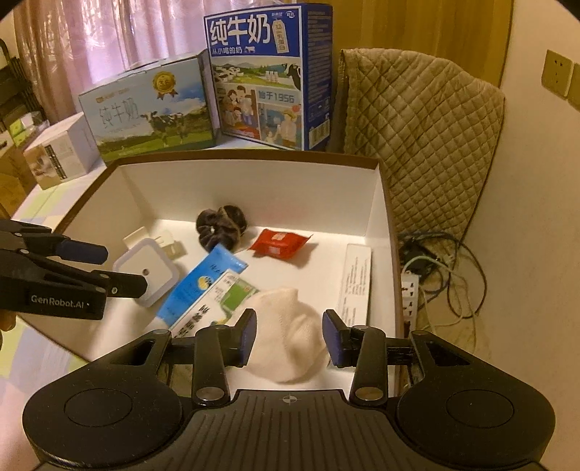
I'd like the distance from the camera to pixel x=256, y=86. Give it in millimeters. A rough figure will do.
420 millimetres

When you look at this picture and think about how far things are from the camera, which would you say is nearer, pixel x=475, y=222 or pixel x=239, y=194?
pixel x=239, y=194

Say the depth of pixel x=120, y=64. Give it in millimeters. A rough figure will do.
1029 millimetres

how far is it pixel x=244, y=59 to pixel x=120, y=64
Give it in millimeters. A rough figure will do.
1302 millimetres

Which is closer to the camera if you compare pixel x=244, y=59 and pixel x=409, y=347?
pixel x=409, y=347

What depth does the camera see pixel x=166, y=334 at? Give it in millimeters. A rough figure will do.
85 millimetres

